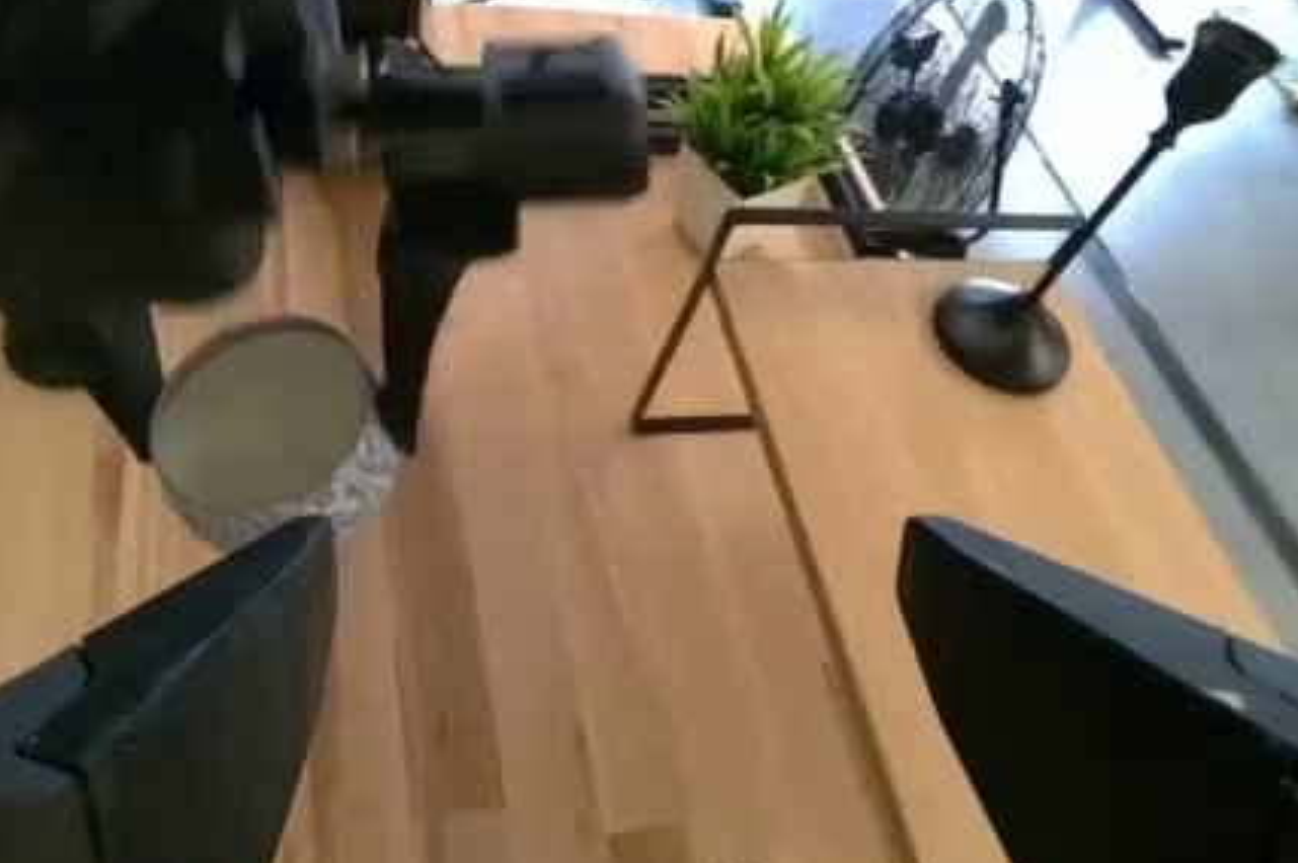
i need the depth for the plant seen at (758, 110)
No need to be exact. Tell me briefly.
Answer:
The camera is 62 centimeters from the plant seen at (758, 110).
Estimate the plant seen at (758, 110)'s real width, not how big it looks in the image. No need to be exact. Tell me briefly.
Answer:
roughly 11 centimeters
